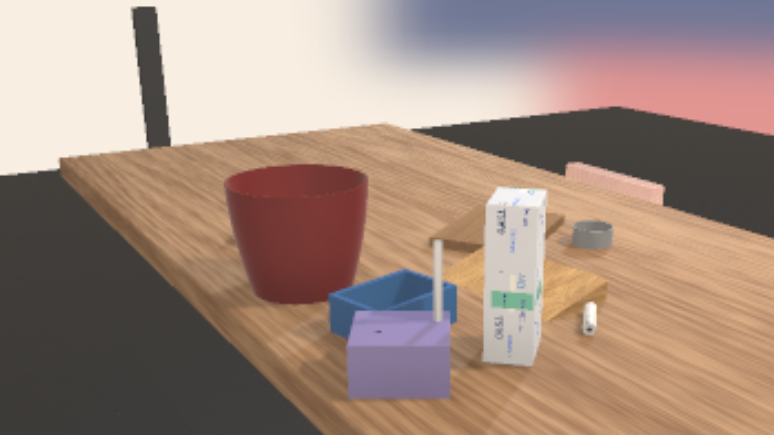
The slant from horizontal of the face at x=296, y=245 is 81 deg.
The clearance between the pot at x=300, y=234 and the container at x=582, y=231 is 22.8 cm.
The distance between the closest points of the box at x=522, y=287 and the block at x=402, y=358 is 2.4 cm.
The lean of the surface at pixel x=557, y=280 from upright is 76 deg.
